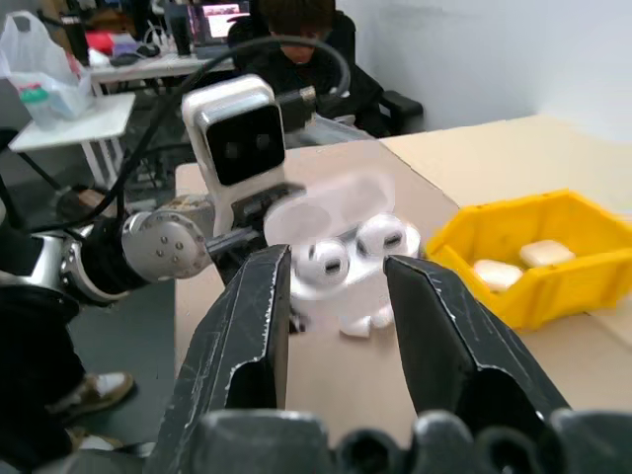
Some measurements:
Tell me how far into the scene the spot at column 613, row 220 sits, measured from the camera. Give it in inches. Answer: 14.4 inches
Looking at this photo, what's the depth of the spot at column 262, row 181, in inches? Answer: 8.3 inches
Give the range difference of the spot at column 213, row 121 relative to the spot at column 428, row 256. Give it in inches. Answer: -8.5 inches
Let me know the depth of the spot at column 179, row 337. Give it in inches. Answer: 14.3 inches
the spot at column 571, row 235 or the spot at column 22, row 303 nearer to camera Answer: The spot at column 22, row 303
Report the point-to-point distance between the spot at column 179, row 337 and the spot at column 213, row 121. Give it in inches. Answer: 9.7 inches
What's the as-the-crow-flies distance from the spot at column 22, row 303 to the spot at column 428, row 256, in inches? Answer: 13.9 inches
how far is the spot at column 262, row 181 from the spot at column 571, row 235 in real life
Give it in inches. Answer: 14.0 inches
